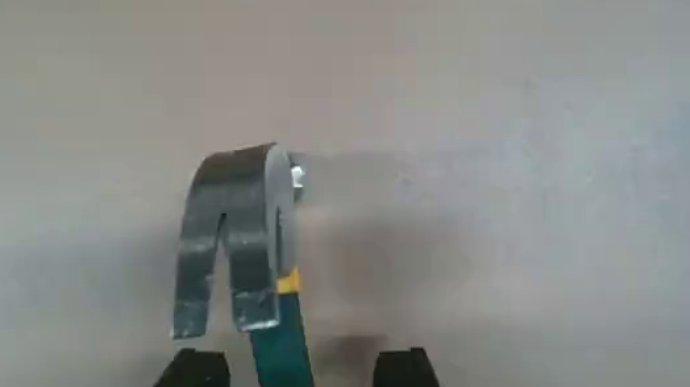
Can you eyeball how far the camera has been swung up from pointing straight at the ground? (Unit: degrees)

5 deg.

